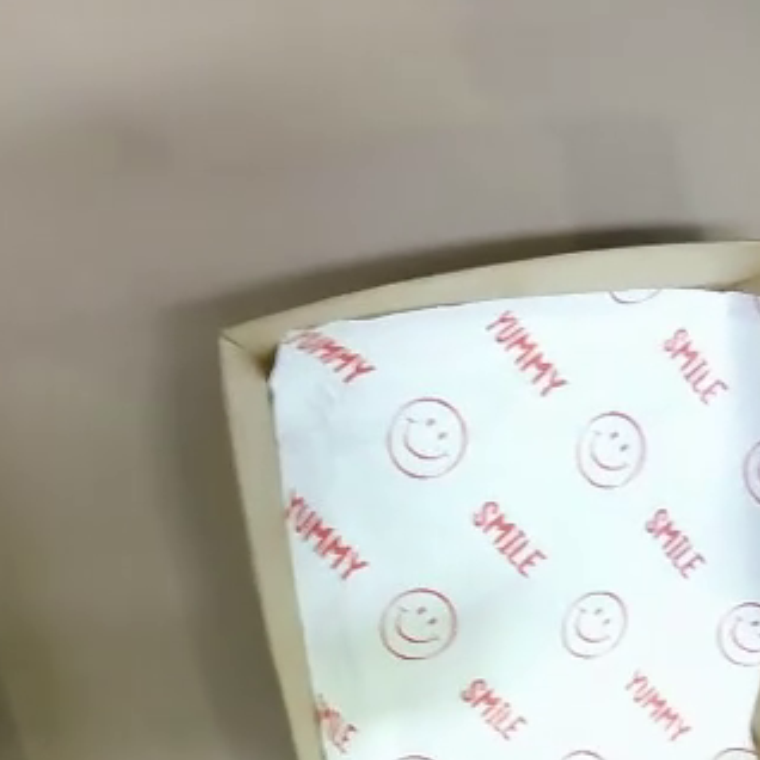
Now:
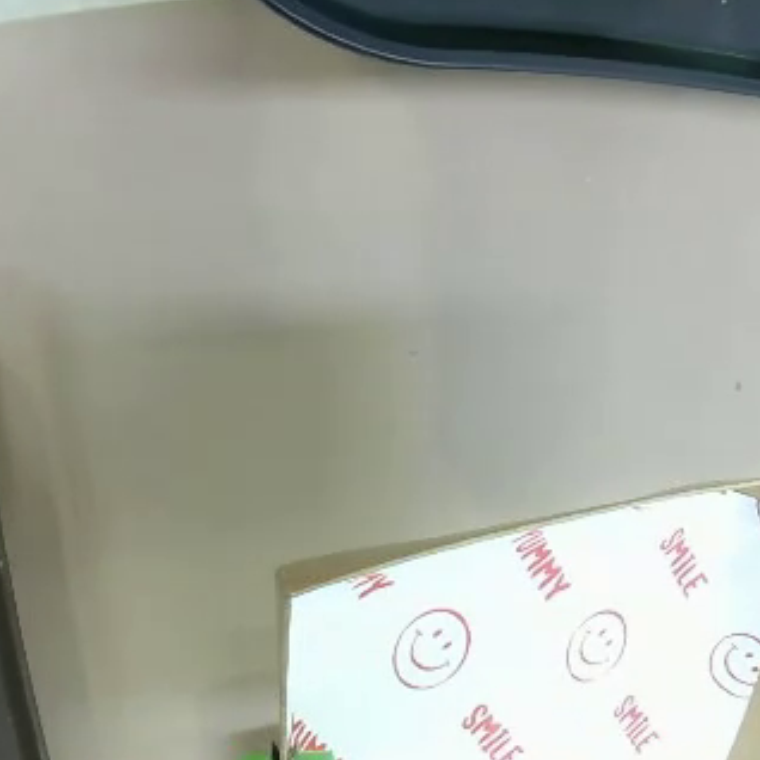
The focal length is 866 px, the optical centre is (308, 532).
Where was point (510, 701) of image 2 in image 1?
moved
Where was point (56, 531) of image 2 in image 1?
[2, 713]
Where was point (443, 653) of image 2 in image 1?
moved
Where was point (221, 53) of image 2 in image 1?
out of view
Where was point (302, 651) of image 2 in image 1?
moved
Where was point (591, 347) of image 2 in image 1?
out of view
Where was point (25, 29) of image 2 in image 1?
out of view
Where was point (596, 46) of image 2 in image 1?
out of view
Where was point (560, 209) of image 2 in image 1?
out of view
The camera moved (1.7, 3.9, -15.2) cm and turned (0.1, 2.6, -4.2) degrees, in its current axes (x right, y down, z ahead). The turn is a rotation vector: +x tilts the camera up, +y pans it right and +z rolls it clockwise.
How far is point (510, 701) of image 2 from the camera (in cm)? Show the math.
Match in image 1: it moved, so can't triangulate
Depth by eye ~ 17.4 cm
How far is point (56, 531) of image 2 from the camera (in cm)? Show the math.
Match in image 1: (2, 713)
Lens distortion: too large to triangulate
Depth by eye ~ 34.8 cm
